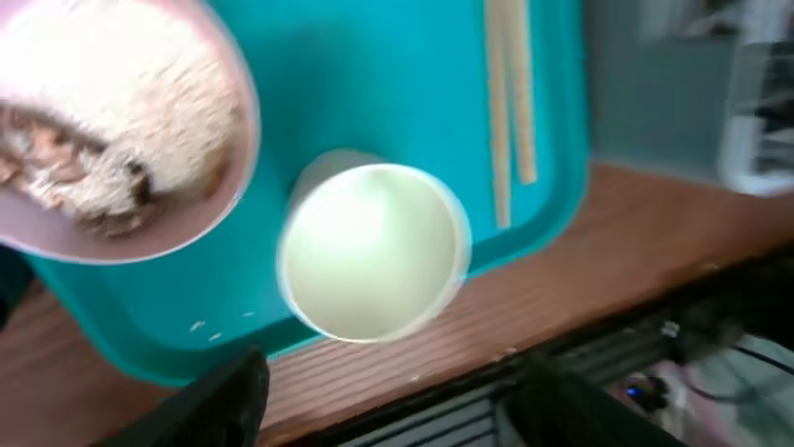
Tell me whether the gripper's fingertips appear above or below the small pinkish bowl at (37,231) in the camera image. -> Below.
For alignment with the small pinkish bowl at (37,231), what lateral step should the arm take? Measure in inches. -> Left by 5.7in.
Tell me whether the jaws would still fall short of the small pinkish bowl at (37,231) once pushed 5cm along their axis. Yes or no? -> Yes.
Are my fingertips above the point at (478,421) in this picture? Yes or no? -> Yes.
